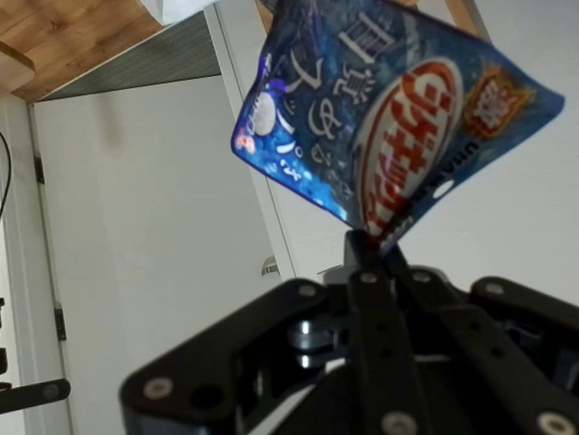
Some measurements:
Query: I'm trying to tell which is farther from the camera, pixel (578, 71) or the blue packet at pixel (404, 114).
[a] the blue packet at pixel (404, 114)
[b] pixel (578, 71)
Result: b
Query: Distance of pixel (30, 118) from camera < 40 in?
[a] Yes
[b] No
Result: b
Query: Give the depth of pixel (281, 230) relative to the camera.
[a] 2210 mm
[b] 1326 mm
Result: b
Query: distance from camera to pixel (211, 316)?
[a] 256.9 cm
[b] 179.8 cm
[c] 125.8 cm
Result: b
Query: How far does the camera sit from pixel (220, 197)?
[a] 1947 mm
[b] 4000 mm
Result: a
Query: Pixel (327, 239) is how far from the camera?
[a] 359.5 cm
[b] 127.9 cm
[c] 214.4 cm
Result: b
